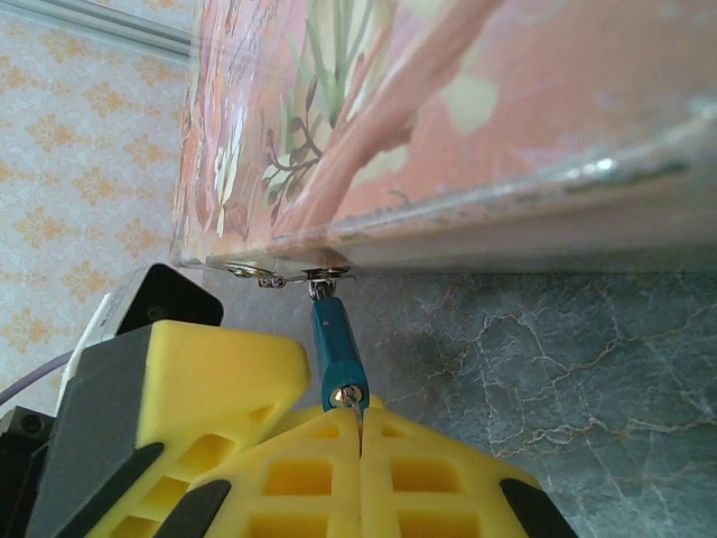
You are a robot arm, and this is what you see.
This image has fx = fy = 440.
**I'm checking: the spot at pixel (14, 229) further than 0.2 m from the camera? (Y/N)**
Y

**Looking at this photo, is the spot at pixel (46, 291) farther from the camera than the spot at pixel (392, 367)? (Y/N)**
Y

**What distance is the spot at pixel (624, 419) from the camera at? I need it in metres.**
0.103 m

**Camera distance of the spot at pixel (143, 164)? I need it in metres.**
0.691 m

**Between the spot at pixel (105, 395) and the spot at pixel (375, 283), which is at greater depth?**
the spot at pixel (375, 283)

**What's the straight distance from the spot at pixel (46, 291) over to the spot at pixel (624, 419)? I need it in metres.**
0.710 m

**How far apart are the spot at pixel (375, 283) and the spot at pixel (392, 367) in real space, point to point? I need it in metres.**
0.041 m

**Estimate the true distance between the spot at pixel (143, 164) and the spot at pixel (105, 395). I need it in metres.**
0.681 m

